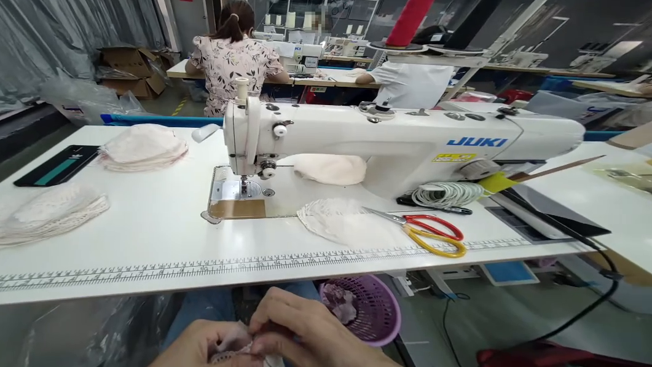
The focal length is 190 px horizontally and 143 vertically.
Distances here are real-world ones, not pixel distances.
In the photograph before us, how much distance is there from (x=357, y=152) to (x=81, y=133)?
2.225ft

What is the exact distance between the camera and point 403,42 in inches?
17.63

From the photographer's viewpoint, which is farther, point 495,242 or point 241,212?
point 495,242

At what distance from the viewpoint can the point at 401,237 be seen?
387mm

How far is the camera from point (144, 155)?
300 mm

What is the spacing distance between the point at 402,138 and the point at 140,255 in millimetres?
427

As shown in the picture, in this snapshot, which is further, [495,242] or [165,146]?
[495,242]

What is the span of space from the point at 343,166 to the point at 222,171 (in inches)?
11.02

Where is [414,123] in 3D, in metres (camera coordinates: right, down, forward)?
(0.110, -0.108, 0.296)

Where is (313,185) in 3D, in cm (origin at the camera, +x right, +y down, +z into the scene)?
(-3.1, 0.6, 42.9)

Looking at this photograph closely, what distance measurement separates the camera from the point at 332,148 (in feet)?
0.953

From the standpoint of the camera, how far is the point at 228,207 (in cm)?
31.9

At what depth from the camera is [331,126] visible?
252 millimetres

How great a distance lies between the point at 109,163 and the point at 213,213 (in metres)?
0.271

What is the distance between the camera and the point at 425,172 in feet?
1.302

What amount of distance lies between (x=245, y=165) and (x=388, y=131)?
0.682 feet

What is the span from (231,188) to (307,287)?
0.350m

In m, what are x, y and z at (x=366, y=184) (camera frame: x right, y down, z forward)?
(0.081, 0.001, 0.471)

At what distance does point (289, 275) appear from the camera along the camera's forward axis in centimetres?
27.0

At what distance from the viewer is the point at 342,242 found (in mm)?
341

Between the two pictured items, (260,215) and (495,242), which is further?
(495,242)
